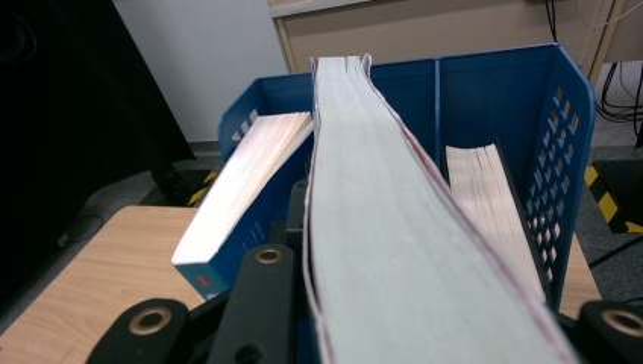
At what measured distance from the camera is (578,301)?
0.356 meters

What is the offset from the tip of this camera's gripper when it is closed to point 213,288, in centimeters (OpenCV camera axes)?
(-7.7, 6.2, 9.6)

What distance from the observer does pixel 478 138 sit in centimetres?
29.4

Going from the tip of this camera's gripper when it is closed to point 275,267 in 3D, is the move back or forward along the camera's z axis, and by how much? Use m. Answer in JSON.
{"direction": "back", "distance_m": 0.045}

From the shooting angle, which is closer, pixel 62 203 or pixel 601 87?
pixel 601 87

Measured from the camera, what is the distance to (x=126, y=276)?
1.756ft

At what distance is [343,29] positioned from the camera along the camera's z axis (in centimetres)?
132.1

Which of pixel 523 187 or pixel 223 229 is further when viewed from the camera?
pixel 523 187

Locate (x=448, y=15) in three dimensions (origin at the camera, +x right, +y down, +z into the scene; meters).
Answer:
(0.469, -0.609, 1.201)

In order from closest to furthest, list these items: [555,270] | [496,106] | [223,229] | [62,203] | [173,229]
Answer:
[223,229]
[555,270]
[496,106]
[173,229]
[62,203]

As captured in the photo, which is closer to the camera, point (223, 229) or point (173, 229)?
point (223, 229)

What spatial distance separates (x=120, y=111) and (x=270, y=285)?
63.72 inches

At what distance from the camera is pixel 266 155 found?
0.854 ft

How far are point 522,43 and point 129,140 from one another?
173.8cm

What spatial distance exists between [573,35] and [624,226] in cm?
66.9

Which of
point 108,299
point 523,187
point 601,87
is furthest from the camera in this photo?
point 601,87

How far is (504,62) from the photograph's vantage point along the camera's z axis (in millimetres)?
251

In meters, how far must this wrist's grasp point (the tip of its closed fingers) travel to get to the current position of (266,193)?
0.132

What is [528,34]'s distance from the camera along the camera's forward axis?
1178 mm

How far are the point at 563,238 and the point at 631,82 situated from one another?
154.2 cm

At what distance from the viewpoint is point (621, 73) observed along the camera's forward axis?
125.3 centimetres

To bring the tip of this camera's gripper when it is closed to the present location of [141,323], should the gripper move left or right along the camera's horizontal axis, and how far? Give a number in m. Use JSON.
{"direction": "left", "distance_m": 0.040}

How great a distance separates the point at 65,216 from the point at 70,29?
0.834 metres

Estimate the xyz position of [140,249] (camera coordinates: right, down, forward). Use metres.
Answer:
(-0.318, 0.120, 0.578)

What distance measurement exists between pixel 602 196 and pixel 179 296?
1390 millimetres

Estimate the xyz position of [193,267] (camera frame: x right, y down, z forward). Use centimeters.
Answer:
(-7.5, 5.1, 19.5)

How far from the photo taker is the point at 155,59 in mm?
1595
